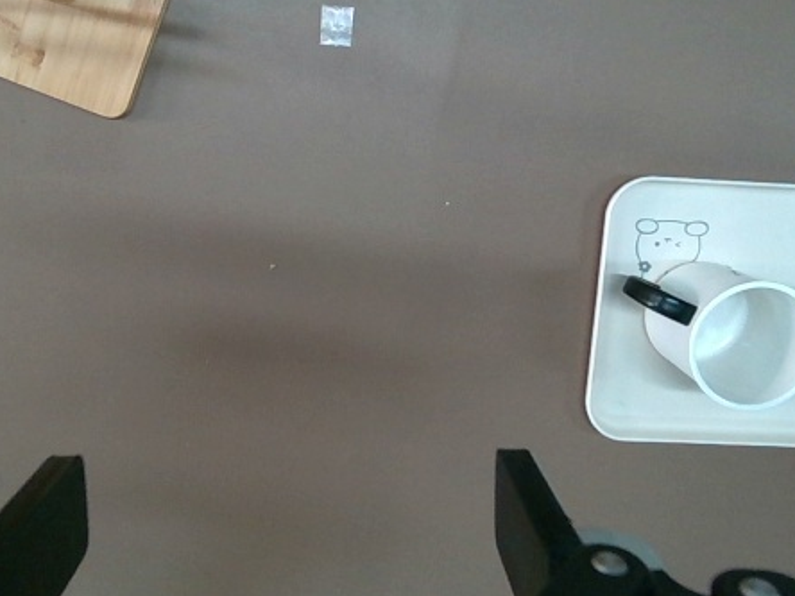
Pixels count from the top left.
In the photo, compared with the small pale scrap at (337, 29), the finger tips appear lower.
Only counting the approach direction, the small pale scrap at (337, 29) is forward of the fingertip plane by 37.9 centimeters.
